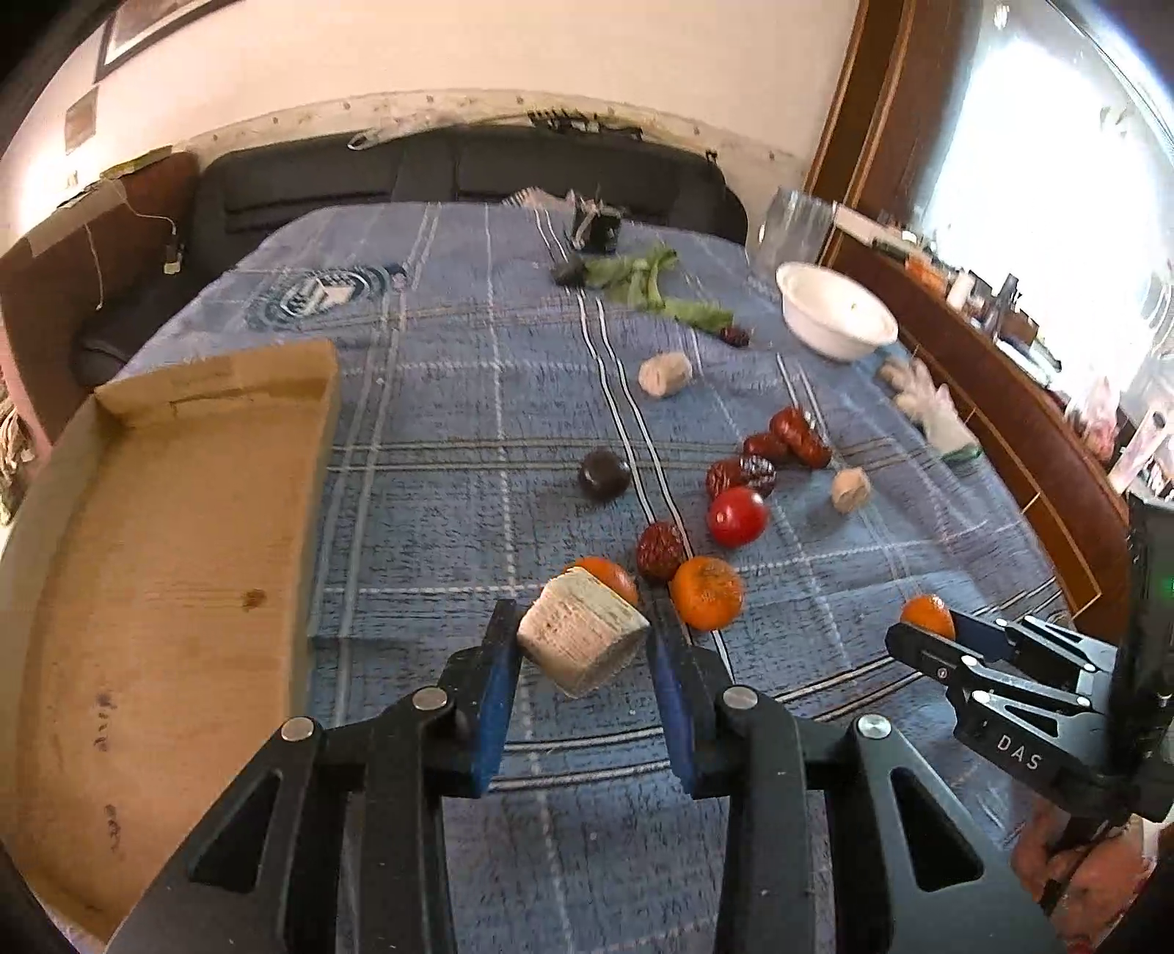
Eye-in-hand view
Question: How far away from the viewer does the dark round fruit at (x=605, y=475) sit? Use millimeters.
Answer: 221 millimeters

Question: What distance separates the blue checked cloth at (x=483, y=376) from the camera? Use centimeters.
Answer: 27.5 centimeters

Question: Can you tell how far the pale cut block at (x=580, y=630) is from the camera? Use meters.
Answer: 0.099 meters

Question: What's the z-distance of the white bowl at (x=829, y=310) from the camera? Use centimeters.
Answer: 44.5 centimeters

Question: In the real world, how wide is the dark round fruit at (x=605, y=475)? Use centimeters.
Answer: 2.6 centimeters

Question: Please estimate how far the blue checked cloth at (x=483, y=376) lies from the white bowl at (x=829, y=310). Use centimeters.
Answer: 41.8 centimeters

